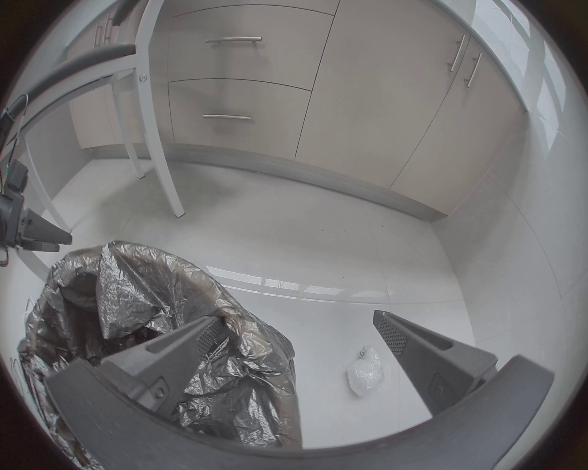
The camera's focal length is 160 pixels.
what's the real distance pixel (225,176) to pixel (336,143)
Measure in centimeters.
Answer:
41 centimeters
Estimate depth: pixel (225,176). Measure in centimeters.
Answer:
55 centimeters
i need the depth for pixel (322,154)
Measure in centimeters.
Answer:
48 centimeters
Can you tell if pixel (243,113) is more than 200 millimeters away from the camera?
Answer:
yep
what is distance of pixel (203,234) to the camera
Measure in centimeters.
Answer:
38 centimeters
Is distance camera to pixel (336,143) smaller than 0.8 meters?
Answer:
yep
